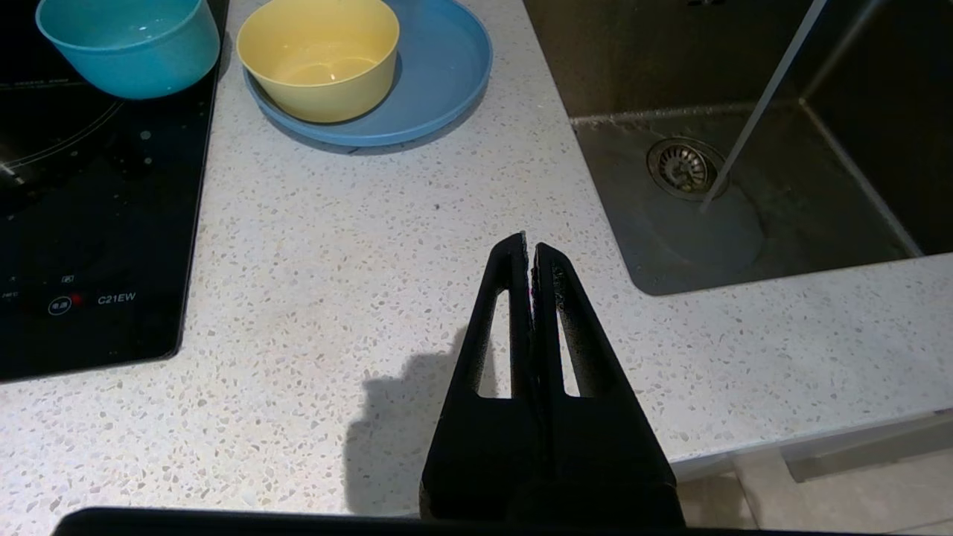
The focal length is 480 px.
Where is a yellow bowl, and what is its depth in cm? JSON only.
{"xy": [319, 55], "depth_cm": 39.5}
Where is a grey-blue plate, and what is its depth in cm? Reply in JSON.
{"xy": [447, 66], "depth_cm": 40.2}
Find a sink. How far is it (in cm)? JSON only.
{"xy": [744, 238], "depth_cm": 59.4}
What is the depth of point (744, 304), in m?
0.320
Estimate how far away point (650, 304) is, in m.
0.310
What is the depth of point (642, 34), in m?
0.605
